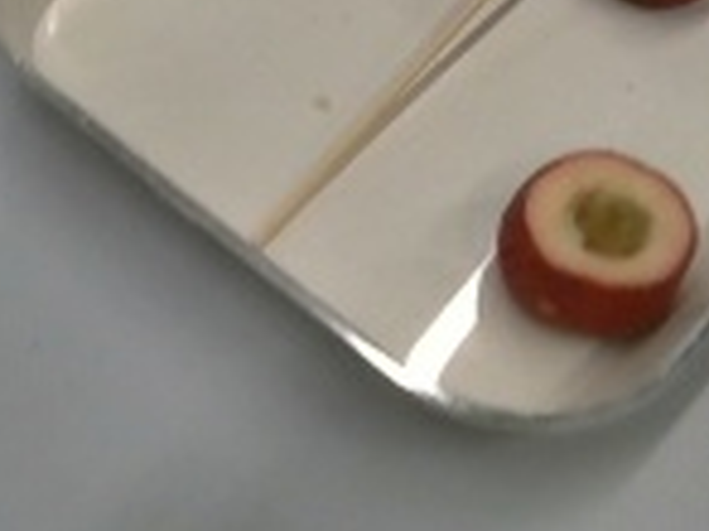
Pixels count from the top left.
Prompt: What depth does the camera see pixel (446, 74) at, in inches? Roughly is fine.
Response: 8 in, roughly.

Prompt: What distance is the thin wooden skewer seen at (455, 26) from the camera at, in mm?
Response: The depth is 221 mm.

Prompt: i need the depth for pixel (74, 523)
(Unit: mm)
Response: 158 mm.

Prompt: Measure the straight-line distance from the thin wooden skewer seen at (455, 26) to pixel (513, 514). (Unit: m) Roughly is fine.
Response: It comes to 0.10 m.

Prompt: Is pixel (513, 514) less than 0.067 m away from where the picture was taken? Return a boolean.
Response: false

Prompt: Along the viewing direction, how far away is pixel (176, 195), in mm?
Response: Somewhere near 171 mm.

